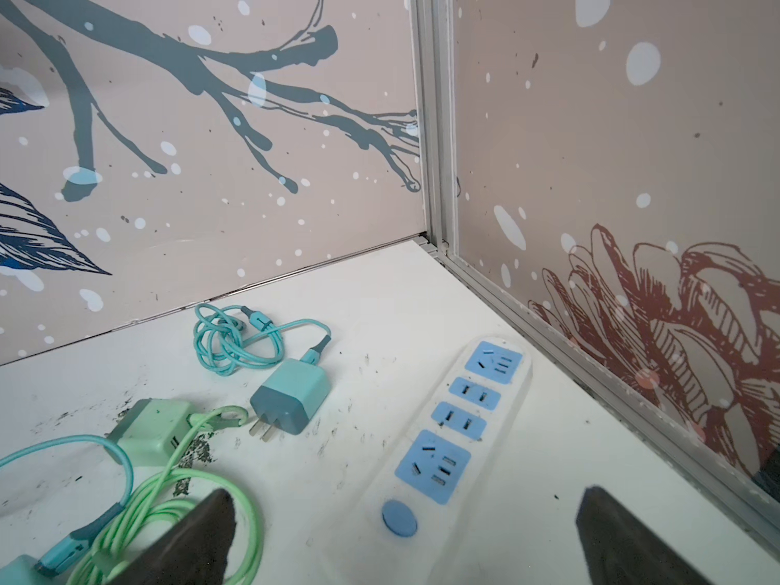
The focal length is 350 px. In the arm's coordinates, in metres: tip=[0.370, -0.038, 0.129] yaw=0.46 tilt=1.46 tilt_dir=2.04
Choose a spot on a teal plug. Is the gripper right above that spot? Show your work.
Teal plug: pixel (290, 394)
Where the gripper would land: below the picture
Offset right in the picture ≈ -0.092 m
Offset up in the picture ≈ 0.132 m
Picture right, in the arm's axes = (cos(yaw), sin(yaw)) = (cos(0.46), sin(0.46)) = (0.896, 0.444)
Picture up, in the arm's axes = (-sin(yaw), cos(yaw)) = (-0.444, 0.896)
Move = offset right · picture right + offset up · picture up = -0.092 · (0.896, 0.444) + 0.132 · (-0.444, 0.896) = (-0.141, 0.077) m
New position = tip + move = (0.370, -0.038) + (-0.141, 0.077) = (0.229, 0.039) m
Distance to move = √((-0.141)² + 0.077²) = 0.161 m
Lined up (within 0.02 m)? 0.161 ≥ 0.02, so no
